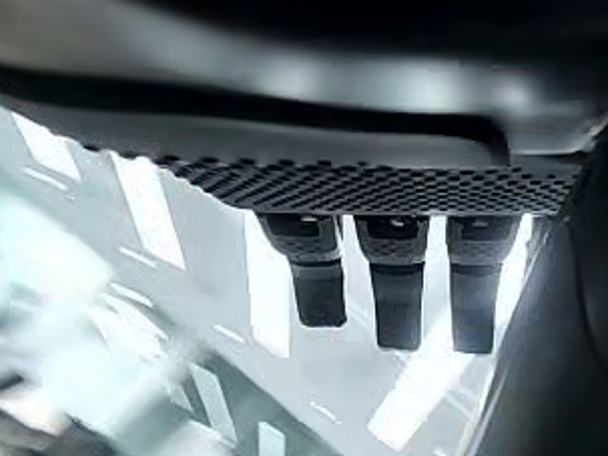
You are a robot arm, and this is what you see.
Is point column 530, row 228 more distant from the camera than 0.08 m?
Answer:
Yes
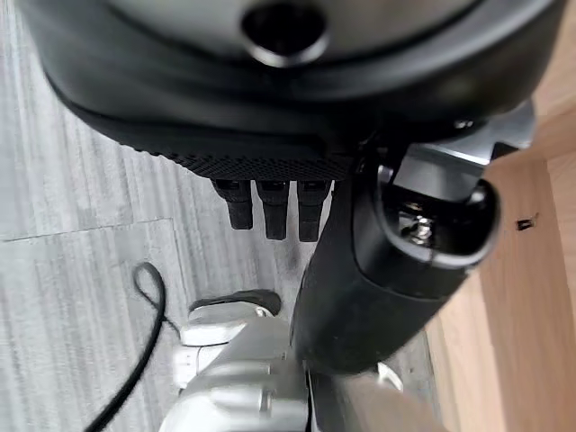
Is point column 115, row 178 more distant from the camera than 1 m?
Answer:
No
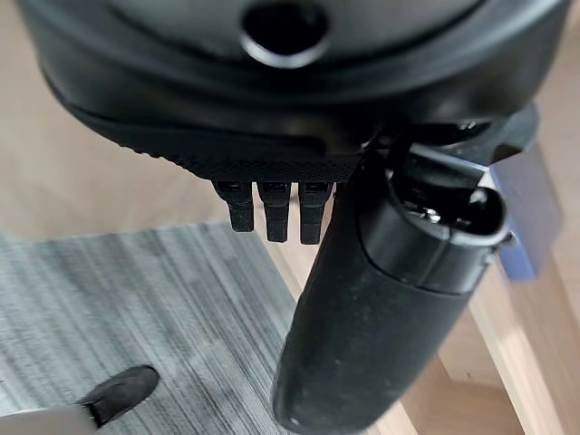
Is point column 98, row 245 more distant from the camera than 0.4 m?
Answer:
Yes
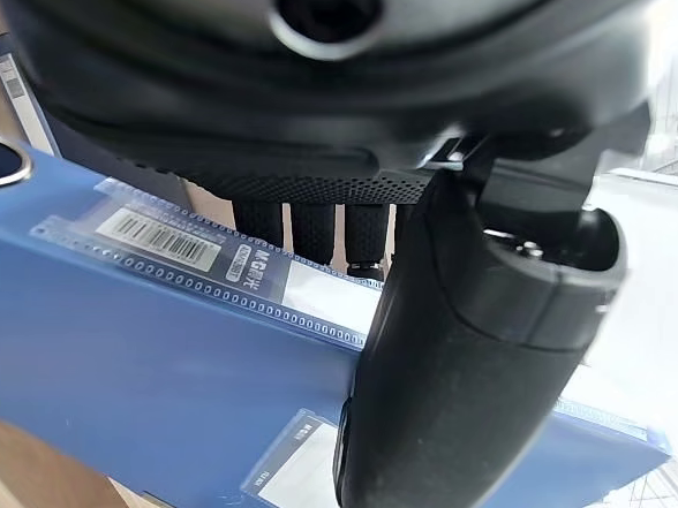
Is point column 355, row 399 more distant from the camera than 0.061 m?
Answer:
Yes
